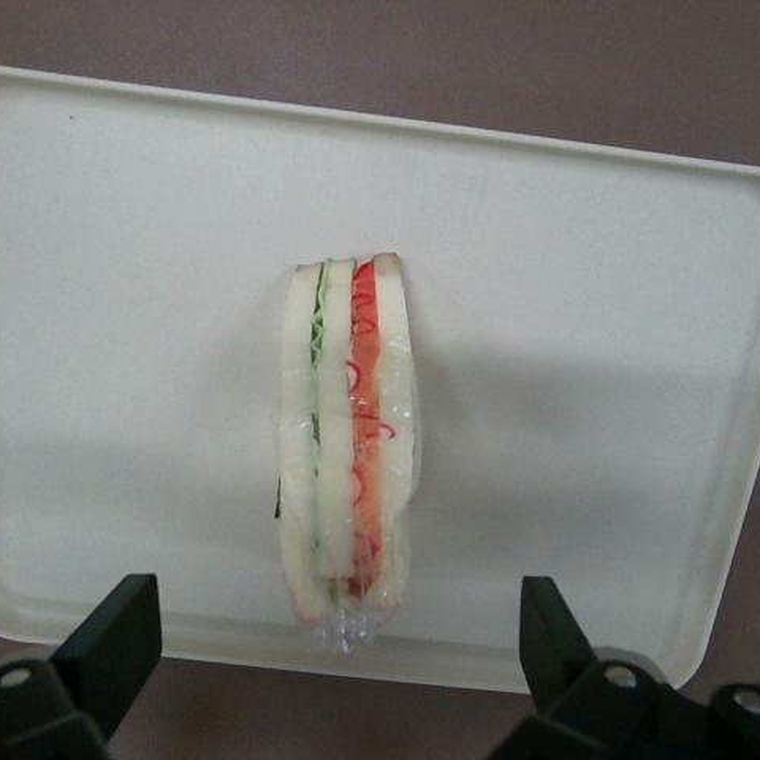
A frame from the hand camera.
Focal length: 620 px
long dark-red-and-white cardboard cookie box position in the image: not in view
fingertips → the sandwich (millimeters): 60
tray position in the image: (87, 317)
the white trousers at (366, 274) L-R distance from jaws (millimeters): not in view
